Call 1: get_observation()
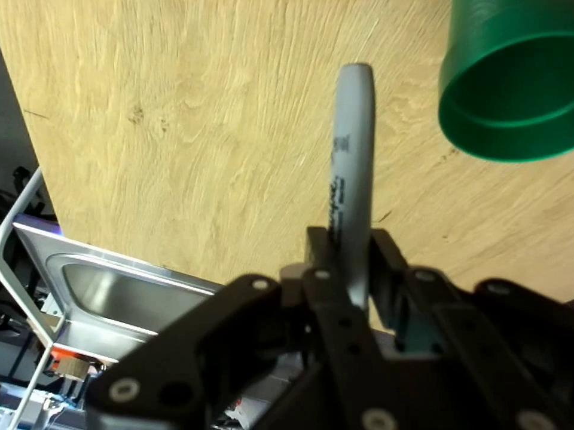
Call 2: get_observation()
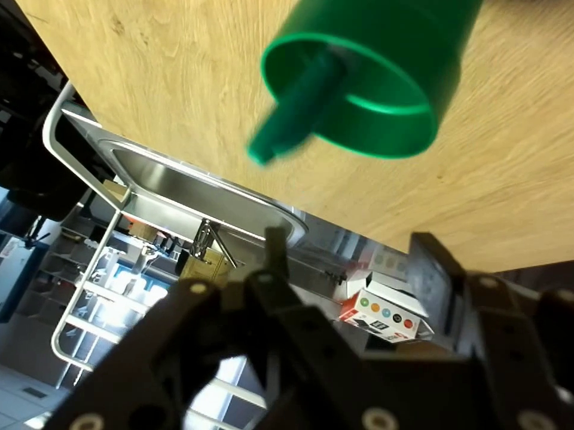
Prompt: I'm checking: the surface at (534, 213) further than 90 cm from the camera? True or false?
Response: False.

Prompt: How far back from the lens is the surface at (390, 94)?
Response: About 19 cm.

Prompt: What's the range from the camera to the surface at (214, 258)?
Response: About 126 cm.

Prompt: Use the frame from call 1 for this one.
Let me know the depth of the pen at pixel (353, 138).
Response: About 15 cm.

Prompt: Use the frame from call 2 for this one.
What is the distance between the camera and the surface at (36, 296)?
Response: About 595 cm.

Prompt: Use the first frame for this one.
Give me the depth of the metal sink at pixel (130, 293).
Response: About 86 cm.

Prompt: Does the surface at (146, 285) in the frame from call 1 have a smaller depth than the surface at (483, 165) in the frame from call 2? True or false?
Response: False.

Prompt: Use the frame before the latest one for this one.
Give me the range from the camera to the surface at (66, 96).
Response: About 40 cm.

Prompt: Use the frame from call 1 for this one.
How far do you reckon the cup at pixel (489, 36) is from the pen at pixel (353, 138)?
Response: About 8 cm.

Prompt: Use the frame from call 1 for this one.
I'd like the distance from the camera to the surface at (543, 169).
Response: About 37 cm.

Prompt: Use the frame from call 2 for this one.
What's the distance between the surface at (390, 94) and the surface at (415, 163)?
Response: About 25 cm.

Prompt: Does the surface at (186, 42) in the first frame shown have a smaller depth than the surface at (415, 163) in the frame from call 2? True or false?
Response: True.

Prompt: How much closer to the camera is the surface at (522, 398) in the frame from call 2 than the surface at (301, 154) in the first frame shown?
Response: 34 cm.

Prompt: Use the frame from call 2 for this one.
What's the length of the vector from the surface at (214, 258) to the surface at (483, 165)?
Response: About 97 cm.

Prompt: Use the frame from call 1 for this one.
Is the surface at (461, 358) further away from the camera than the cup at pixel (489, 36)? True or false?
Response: False.

